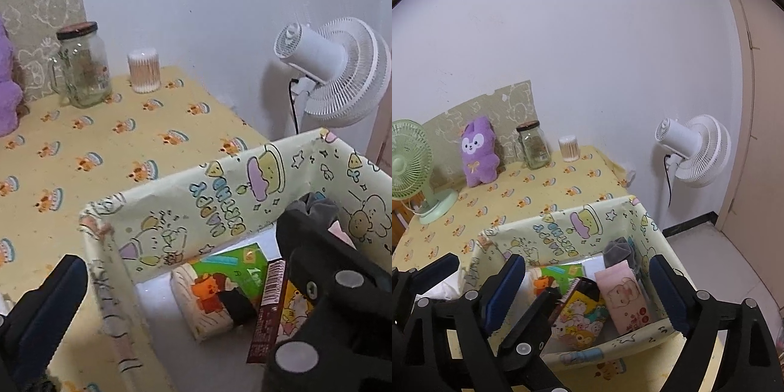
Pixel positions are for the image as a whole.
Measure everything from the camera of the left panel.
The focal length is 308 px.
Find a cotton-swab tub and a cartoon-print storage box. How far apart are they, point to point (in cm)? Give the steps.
Cotton-swab tub: at (145, 72), depth ~ 51.5 cm
Cartoon-print storage box: at (183, 208), depth ~ 19.8 cm
Gap across the image ~ 22.1 cm
Depth gap = 51.5 - 19.8 = 31.7 cm
Total distance = sqrt(gap across the image**2 + depth gap**2) = sqrt(22.1**2 + 31.7**2) = 38.6 cm
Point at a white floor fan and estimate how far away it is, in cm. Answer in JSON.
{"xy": [338, 73], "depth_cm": 63.9}
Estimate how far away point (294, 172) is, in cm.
23.4
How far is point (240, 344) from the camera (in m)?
0.188
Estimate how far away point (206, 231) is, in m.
0.219
